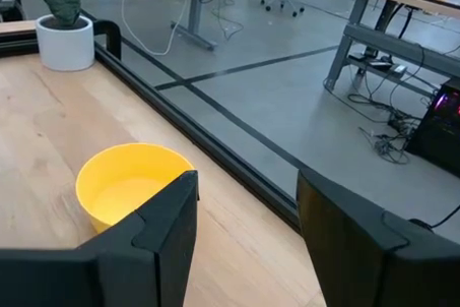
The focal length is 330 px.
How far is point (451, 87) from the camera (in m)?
1.976
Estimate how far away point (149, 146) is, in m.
0.377
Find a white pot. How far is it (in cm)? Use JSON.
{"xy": [64, 38], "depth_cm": 56.0}
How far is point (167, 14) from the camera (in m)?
4.021
